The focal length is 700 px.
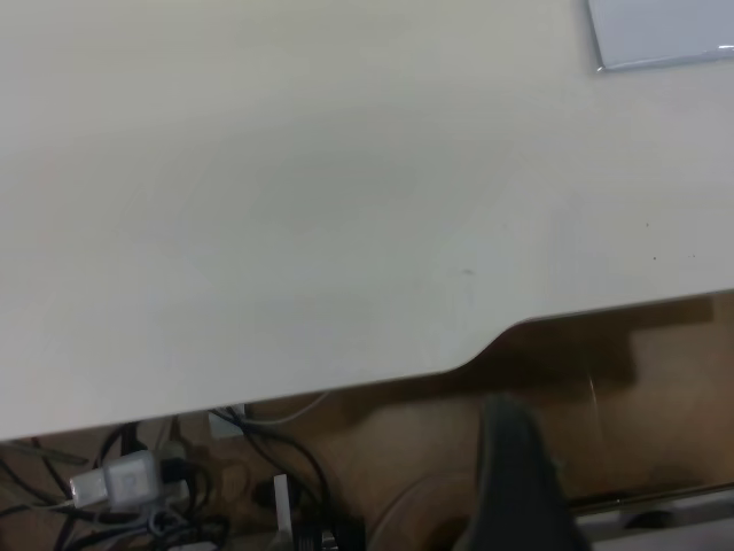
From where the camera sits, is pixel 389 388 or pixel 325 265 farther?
pixel 389 388

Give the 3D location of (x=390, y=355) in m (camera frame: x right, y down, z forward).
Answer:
(0.010, 0.045, 0.443)

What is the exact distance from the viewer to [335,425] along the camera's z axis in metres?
1.187

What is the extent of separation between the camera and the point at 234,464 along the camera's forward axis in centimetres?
117.0

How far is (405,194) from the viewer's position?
1.529 ft

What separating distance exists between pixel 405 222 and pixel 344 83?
0.349ft

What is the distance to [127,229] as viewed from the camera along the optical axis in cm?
45.7

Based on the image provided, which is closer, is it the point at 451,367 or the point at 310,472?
the point at 451,367

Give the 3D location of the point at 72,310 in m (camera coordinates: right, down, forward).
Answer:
(-0.190, 0.017, 0.446)

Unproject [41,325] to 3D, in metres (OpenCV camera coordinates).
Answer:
(-0.208, 0.026, 0.443)

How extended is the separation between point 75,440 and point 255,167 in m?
0.902

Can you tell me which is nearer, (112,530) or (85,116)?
(85,116)

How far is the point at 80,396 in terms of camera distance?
1.424 feet

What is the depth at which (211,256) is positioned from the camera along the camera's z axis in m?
0.455

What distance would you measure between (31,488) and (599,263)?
3.541 feet

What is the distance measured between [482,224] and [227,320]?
0.176m

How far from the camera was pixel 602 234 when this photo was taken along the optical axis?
462mm

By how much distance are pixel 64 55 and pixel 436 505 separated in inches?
36.08

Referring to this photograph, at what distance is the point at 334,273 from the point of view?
1.489 feet

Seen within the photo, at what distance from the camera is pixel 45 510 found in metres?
1.177

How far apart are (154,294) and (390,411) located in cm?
79.2
